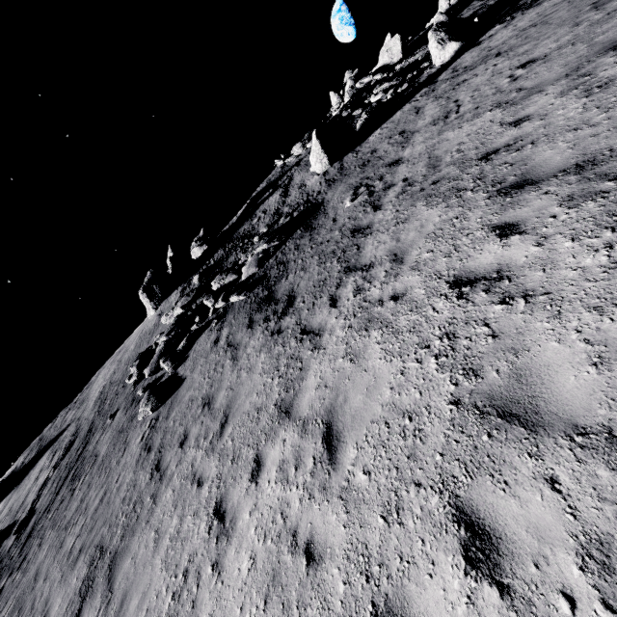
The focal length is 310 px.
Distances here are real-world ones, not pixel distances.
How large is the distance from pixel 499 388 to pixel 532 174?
13.3ft

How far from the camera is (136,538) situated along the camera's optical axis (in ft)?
23.9

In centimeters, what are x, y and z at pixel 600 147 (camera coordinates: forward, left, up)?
(444, -420, 232)

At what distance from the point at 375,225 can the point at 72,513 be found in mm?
14242

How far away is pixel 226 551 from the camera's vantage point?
4.90m

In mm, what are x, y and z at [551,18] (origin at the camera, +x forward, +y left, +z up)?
(10445, -8242, 9809)

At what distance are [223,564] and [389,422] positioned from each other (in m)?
3.51

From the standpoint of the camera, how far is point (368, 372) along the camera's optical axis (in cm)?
501

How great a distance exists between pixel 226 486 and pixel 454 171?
8.80 m

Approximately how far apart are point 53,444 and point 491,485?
79.6ft

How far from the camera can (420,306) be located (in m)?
5.09

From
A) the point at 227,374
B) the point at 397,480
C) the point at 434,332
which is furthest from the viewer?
the point at 227,374

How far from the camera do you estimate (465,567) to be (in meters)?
2.44

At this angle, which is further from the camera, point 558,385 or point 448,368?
point 448,368

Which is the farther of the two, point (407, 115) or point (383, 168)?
point (407, 115)

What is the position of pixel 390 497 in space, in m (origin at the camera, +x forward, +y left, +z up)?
(3.29, -0.88, -2.02)

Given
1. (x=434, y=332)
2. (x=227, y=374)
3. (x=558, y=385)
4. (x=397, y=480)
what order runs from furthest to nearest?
(x=227, y=374), (x=434, y=332), (x=397, y=480), (x=558, y=385)

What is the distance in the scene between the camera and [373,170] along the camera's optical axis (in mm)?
13078

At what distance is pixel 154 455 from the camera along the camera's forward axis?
30.8 feet

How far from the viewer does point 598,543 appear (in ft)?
6.57

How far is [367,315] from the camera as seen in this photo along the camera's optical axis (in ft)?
20.4

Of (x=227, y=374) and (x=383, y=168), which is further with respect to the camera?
(x=383, y=168)

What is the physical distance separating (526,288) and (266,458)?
497 centimetres
